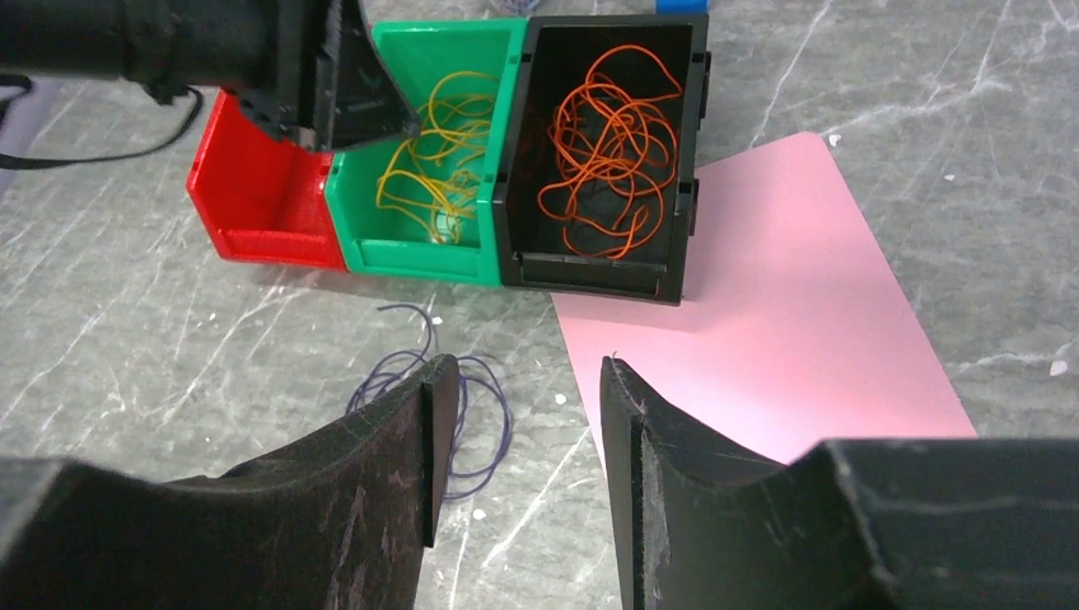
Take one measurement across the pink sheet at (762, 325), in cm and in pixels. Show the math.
Real size ~ 21.8 cm
Opposite edges: (579, 386), (897, 281)
Size in the image = sqrt((897 - 579)**2 + (386 - 281)**2) = 335 px
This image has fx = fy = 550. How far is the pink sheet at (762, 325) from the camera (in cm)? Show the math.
Distance from the camera = focal length * real size / size in the image = 550 * 21.8 / 335 = 35.8 cm
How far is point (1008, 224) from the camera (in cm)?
34.9
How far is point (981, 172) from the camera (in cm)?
36.2
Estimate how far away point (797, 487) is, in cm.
3.8
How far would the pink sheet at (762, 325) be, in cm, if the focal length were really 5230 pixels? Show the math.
Distance from the camera = focal length * real size / size in the image = 5230 * 21.8 / 335 = 340.3 cm
